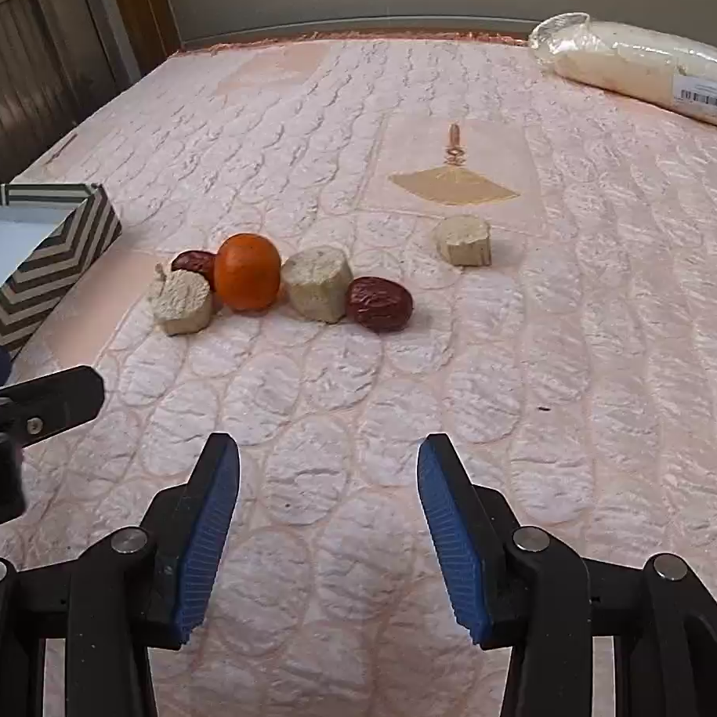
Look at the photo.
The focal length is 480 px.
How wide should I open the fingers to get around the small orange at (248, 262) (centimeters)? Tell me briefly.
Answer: 2.9 cm, roughly.
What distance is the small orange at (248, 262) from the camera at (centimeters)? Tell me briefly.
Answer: Close to 20.1 cm.
